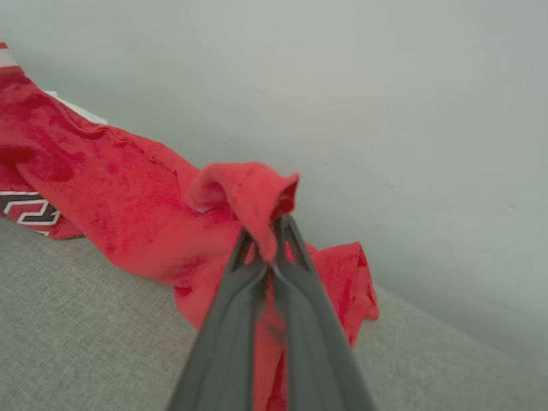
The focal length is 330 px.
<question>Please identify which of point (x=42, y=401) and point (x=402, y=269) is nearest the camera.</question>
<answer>Point (x=42, y=401) is nearer the lens.</answer>
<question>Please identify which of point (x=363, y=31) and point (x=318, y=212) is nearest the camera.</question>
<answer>Point (x=363, y=31) is nearer the lens.</answer>
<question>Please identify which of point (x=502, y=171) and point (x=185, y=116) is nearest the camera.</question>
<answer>Point (x=502, y=171) is nearer the lens.</answer>
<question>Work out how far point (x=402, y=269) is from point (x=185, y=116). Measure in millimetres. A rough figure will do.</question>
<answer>Approximately 326 millimeters.</answer>
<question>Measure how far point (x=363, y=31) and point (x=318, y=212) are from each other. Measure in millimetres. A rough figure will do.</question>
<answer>They're about 208 millimeters apart.</answer>
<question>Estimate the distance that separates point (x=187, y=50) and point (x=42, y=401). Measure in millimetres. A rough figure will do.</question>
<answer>I'd say 315 millimeters.</answer>
